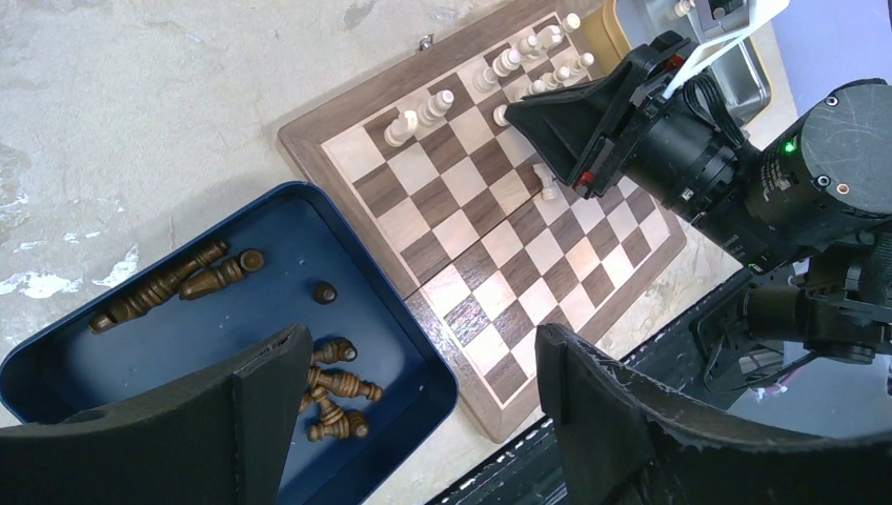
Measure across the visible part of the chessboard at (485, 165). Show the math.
True size ≈ 28.4 cm
Edges: (409, 58), (603, 332)
Apparent size = √((603 − 409)² + (332 − 58)²) = 336 px
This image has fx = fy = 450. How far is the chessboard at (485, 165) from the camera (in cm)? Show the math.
Depth = focal length × true size ÷ apparent size = 450 × 28.4 ÷ 336 = 38.0 cm
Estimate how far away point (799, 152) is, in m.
0.186
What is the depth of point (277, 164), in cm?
31.6
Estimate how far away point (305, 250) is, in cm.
31.9
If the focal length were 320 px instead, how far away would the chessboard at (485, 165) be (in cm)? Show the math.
Depth = focal length × true size ÷ apparent size = 320 × 28.4 ÷ 336 = 27.0 cm
